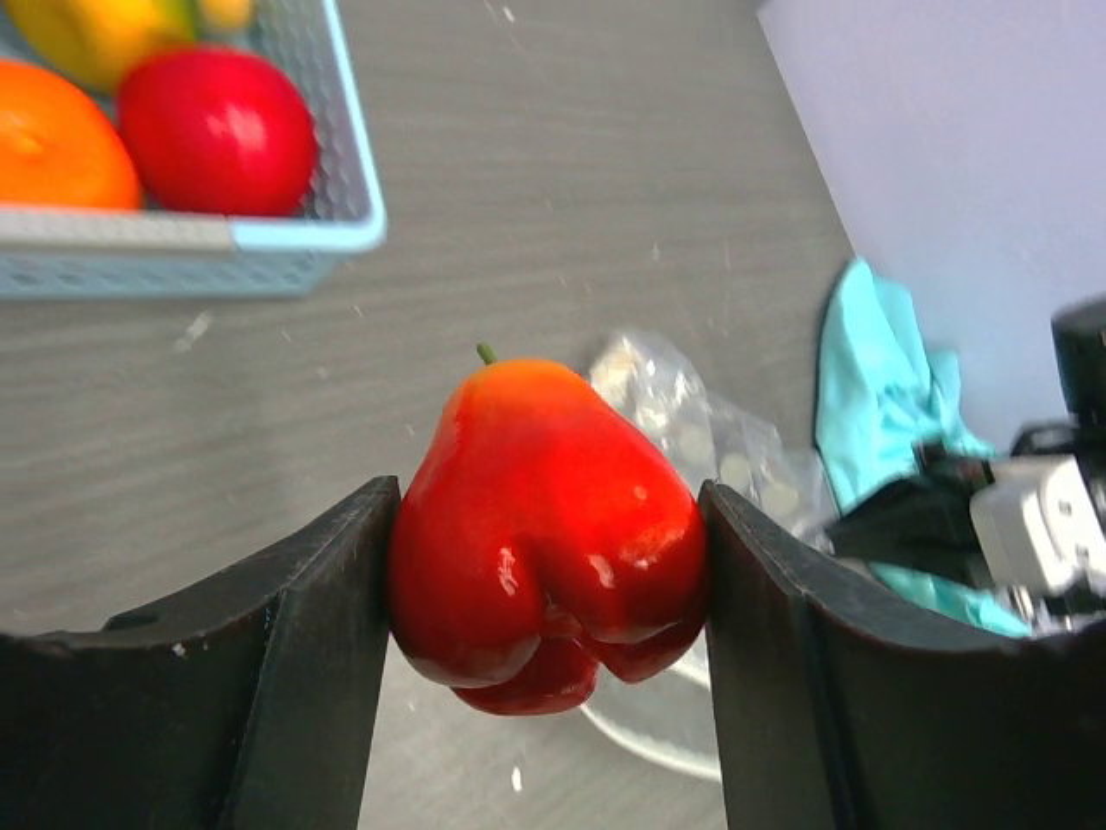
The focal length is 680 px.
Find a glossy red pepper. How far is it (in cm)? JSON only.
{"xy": [546, 554], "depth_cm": 11.1}
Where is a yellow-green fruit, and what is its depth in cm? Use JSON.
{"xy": [94, 42], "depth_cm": 27.4}
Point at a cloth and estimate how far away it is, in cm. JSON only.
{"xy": [889, 393], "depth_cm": 65.0}
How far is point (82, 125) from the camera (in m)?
0.252
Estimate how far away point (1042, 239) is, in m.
0.661
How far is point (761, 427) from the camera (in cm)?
54.7
